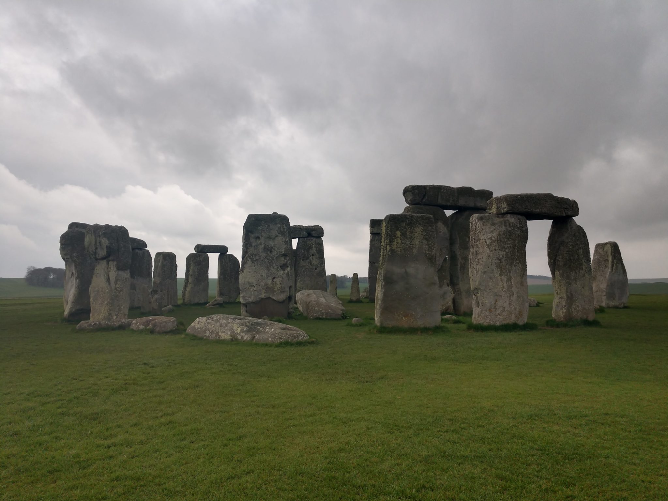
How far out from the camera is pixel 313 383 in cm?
581

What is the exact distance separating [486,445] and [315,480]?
1.56m

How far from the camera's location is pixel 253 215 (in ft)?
47.7

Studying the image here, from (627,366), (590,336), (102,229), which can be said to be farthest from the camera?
(102,229)

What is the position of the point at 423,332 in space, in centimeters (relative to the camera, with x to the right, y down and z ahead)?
(212, 195, 1021)

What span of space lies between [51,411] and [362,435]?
352cm

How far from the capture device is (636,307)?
649 inches

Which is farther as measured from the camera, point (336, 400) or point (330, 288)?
point (330, 288)

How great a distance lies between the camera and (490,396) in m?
5.09

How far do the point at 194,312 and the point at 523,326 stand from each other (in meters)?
12.3

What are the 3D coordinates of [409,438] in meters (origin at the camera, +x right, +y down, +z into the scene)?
(0.69, 1.71, 3.90)

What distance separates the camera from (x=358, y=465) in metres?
3.44

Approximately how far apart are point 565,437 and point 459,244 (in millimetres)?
11933

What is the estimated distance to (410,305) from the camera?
34.2ft

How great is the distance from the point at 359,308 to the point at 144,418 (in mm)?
14080

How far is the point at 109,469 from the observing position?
348 cm

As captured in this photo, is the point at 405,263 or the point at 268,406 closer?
the point at 268,406

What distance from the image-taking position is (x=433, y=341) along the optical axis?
912 cm

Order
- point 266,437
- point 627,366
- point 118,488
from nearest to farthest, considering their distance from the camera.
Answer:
point 118,488 < point 266,437 < point 627,366

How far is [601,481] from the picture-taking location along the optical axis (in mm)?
3141

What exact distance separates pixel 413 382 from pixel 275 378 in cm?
193

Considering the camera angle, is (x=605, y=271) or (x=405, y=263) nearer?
(x=405, y=263)

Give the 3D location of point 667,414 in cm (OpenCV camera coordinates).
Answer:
(343, 169, 441)
